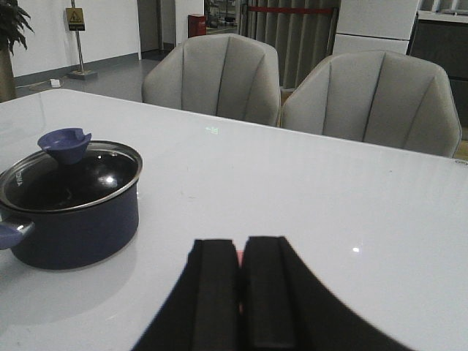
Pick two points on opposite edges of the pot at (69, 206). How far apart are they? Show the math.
Physical size ≈ 17.3 cm
Edges: (71, 128), (71, 268)
Apparent size = 268 - 128 = 140 px
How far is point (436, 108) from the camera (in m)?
0.96
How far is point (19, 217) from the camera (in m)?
0.39
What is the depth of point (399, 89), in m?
1.04
